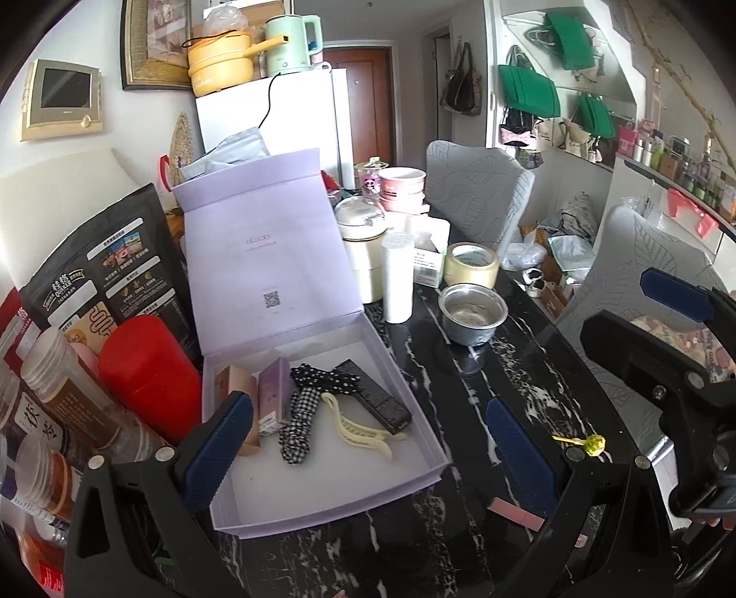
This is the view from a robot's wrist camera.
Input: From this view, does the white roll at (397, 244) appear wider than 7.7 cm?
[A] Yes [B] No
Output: B
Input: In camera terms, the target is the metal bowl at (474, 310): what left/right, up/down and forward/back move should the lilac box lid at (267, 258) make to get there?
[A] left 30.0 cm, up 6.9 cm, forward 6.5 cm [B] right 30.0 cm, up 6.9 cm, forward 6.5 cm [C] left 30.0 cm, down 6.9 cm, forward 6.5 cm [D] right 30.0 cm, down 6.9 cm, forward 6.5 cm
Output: D
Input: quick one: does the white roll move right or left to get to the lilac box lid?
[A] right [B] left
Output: B
